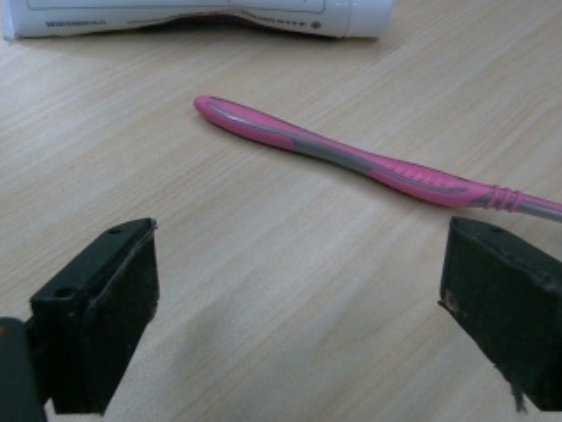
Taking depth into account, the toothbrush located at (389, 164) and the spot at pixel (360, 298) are 5.2 centimetres apart.
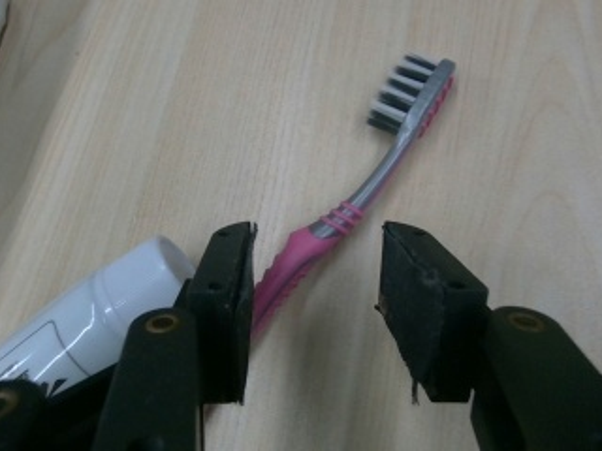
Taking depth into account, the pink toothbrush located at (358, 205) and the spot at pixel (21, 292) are 11.7 centimetres apart.
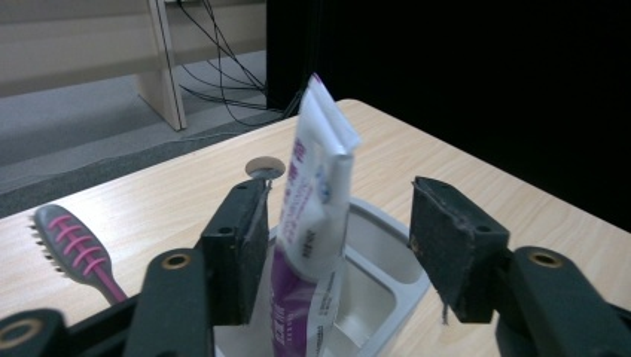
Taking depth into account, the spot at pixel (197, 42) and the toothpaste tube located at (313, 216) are 159.2 centimetres apart.
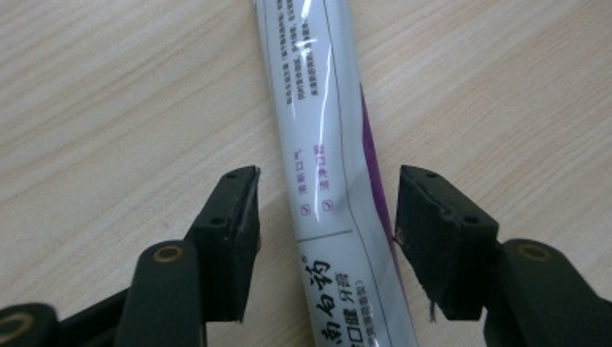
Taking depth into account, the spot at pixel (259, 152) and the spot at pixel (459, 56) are 9.2 centimetres apart.
